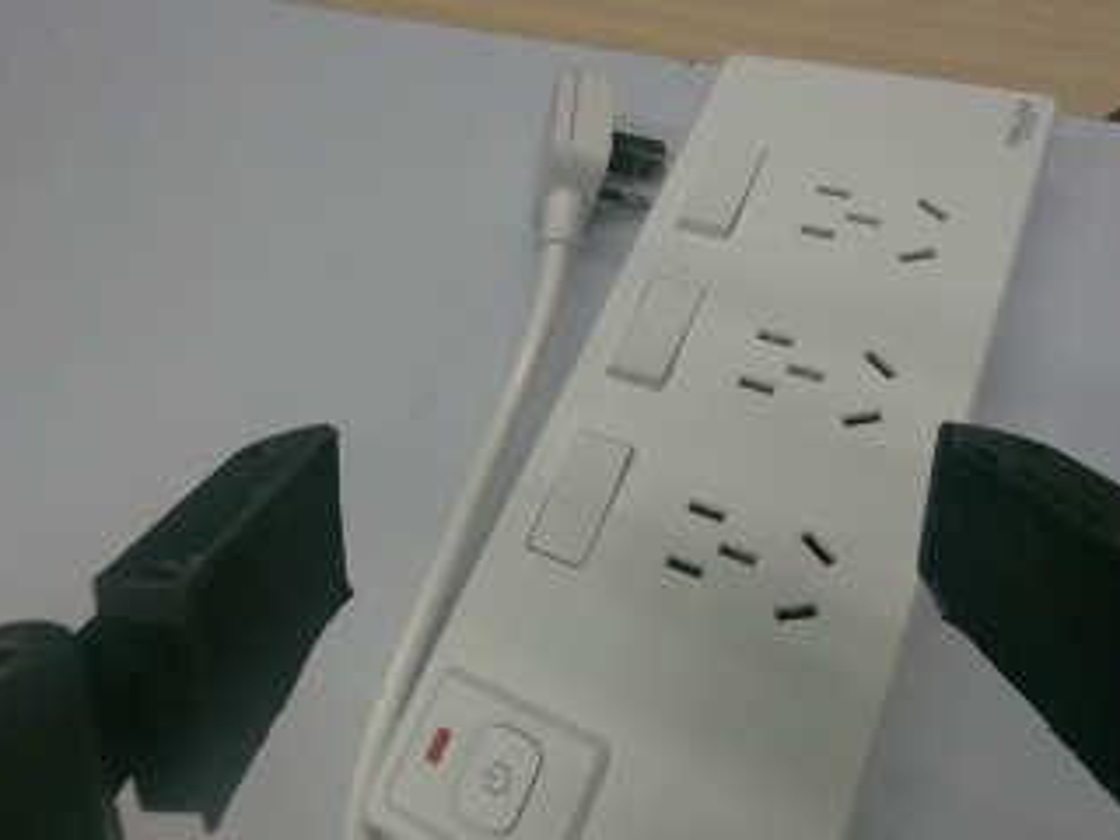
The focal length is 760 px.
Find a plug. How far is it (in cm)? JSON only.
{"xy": [582, 148], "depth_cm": 20.2}
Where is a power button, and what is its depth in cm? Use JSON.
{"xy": [502, 771], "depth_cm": 14.7}
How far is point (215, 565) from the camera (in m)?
0.066
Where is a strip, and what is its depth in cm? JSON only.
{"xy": [803, 435], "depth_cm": 16.3}
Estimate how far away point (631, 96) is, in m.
0.253
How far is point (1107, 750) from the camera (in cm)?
6.9
